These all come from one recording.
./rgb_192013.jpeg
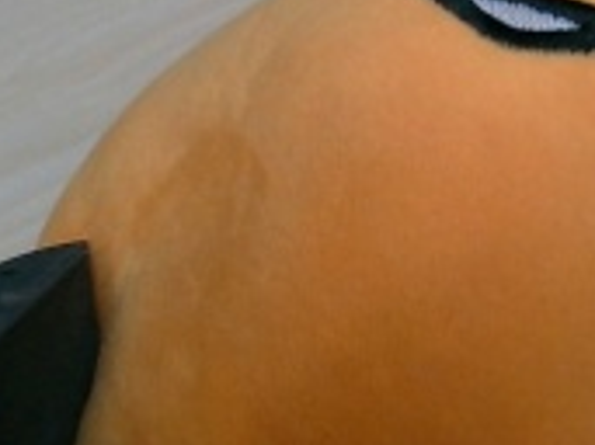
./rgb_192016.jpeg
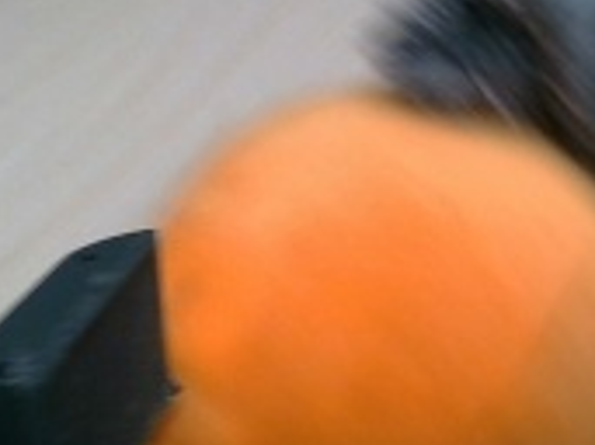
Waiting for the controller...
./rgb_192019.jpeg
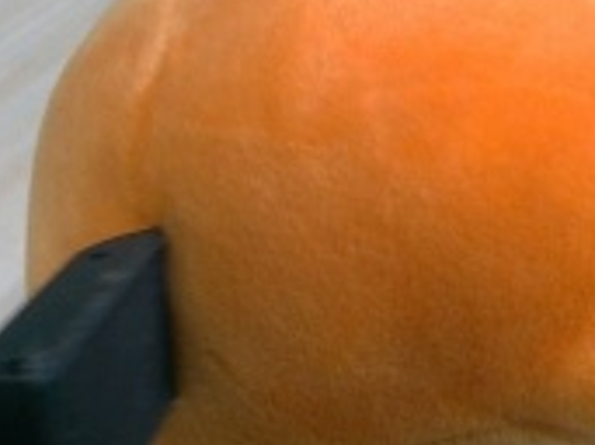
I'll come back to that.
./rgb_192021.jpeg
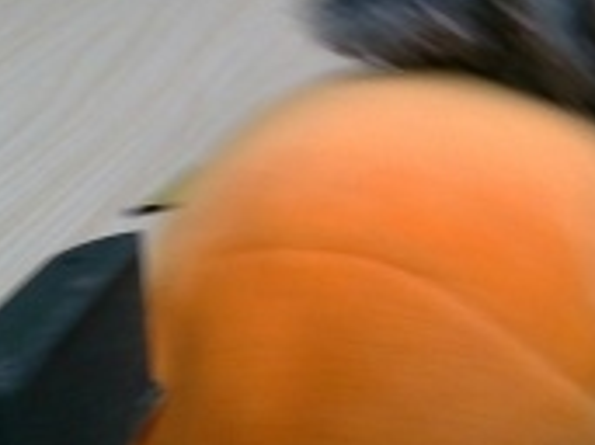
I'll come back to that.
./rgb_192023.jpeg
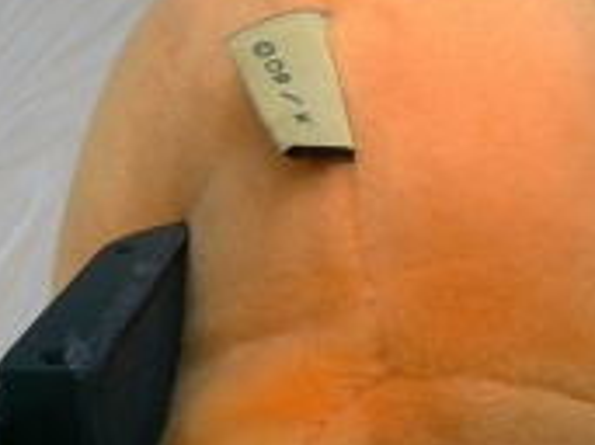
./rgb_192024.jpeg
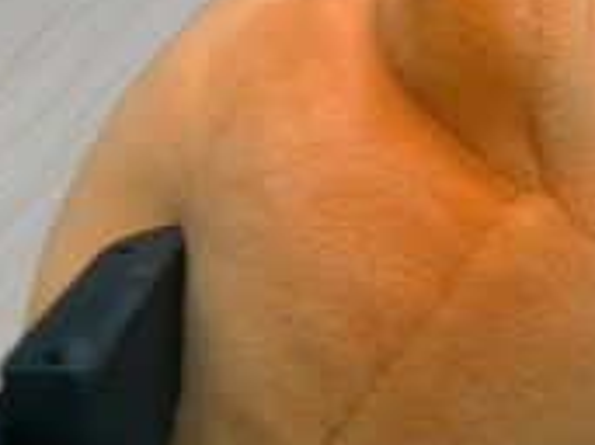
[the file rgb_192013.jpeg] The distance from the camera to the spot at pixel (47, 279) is 8.3cm.
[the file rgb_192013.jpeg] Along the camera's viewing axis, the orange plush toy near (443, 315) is 8.0cm out.
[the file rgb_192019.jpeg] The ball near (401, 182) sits 7.4cm from the camera.
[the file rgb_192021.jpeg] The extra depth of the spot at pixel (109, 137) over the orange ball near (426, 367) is 21.7cm.
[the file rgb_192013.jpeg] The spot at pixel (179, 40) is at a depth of 26.0cm.
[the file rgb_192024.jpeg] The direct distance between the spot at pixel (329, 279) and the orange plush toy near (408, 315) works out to 0.9cm.
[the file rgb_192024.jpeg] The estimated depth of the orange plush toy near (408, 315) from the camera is 7.3cm.
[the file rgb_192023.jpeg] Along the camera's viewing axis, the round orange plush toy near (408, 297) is 7.3cm out.
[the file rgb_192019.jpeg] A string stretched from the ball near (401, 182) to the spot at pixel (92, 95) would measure 4.3cm.
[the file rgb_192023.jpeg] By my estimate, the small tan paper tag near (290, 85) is 8.1cm from the camera.
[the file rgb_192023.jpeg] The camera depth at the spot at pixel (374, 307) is 7.4cm.
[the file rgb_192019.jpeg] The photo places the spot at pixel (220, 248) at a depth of 8.4cm.
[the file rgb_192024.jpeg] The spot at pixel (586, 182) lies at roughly 7.2cm from the camera.
